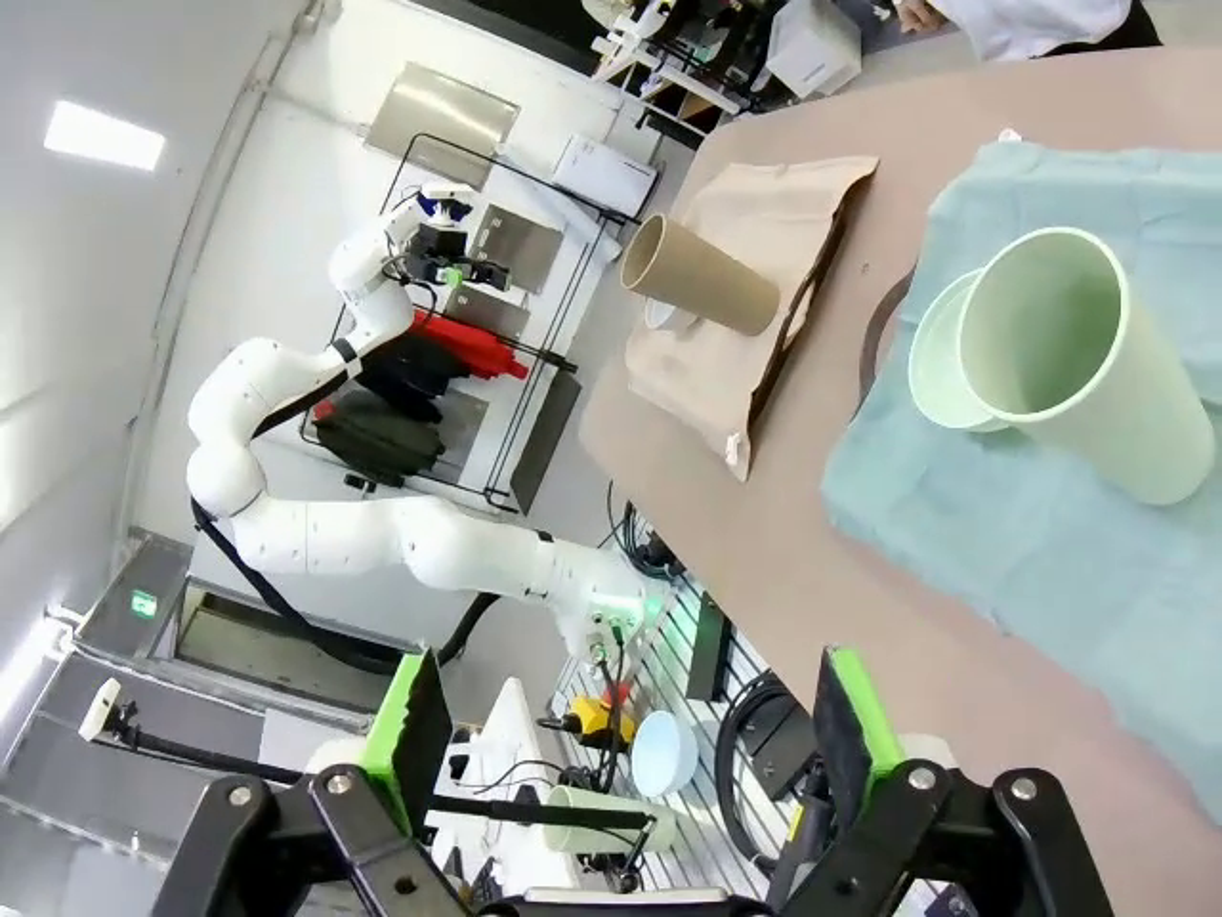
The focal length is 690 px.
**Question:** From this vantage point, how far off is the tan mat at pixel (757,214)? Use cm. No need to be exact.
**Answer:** About 80 centimetres

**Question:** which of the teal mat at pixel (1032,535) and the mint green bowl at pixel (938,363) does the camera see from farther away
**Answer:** The mint green bowl

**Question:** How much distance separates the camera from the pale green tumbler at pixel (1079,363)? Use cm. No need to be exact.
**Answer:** About 30 centimetres

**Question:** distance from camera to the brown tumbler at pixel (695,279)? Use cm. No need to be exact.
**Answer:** About 69 centimetres

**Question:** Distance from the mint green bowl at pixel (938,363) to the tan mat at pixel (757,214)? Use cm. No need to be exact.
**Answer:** About 44 centimetres

